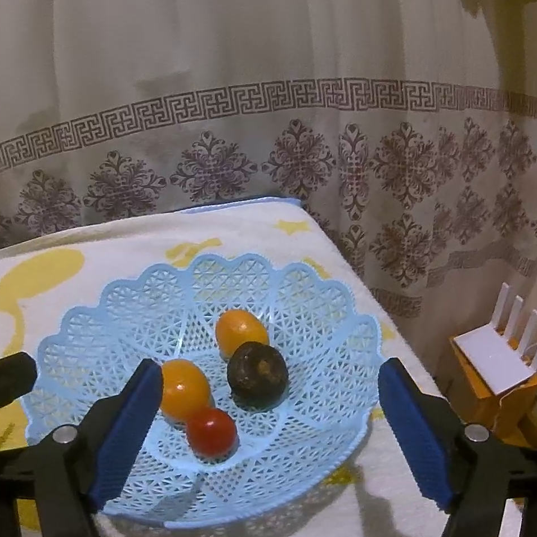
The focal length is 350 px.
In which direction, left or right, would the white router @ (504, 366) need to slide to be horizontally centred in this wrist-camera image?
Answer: left
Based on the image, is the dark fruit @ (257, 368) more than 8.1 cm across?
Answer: no
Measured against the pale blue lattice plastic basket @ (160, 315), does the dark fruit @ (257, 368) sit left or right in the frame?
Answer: right
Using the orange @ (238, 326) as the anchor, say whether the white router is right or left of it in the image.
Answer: right
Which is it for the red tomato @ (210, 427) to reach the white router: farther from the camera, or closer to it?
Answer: farther
